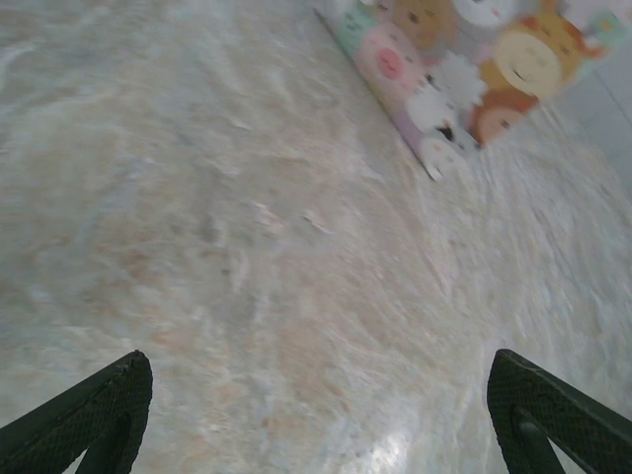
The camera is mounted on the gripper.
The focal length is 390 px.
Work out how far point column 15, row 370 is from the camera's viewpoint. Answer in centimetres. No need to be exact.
About 19 centimetres.

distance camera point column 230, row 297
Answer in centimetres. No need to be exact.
About 24 centimetres.

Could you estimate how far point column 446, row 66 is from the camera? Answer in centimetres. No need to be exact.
About 30 centimetres.

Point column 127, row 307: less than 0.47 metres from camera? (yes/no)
Yes.

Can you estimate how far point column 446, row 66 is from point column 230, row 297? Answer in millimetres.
About 239 millimetres.

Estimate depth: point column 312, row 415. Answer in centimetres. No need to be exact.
About 24 centimetres.

